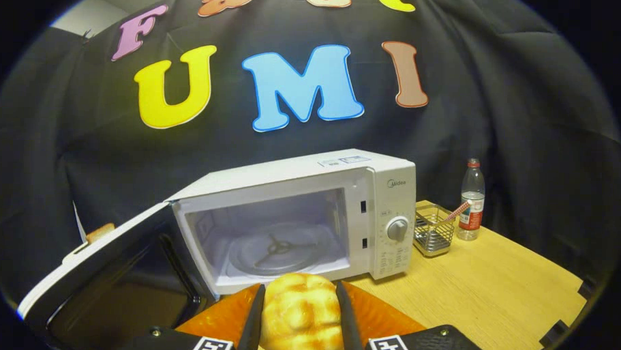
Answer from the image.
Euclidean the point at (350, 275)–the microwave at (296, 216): 9.5 in
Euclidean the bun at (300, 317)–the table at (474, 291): 14.5 in
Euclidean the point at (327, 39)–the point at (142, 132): 27.3 in
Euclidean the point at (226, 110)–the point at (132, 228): 21.0 in
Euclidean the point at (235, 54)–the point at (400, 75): 21.4 in
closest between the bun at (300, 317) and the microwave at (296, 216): the bun
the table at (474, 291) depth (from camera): 10.2 in
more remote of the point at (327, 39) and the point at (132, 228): the point at (327, 39)
